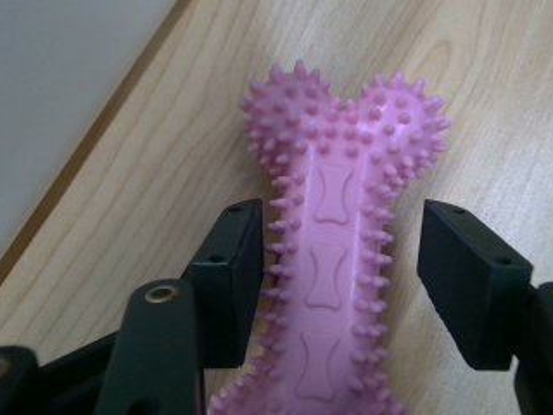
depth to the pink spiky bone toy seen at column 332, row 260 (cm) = 8
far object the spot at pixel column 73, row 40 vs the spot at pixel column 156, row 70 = spot at pixel column 156, row 70
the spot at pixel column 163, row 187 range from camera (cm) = 13
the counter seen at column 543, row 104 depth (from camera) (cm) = 12
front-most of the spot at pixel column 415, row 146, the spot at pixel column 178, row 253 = spot at pixel column 415, row 146
